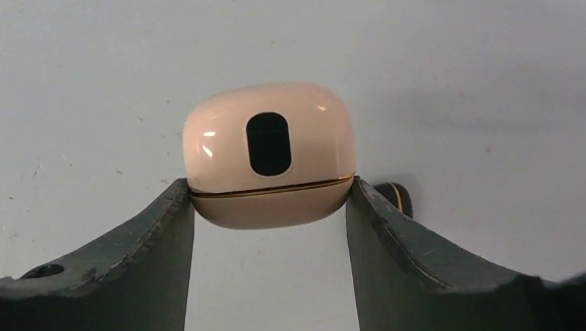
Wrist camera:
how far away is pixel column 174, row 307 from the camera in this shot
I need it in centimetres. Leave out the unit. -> 11.1
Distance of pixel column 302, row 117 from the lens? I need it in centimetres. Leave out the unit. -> 12.4
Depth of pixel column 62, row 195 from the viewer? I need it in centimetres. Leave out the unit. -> 25.6
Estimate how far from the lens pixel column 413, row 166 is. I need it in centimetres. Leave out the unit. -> 34.9
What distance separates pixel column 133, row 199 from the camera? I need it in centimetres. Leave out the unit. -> 27.3
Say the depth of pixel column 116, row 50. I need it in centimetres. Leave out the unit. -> 24.9
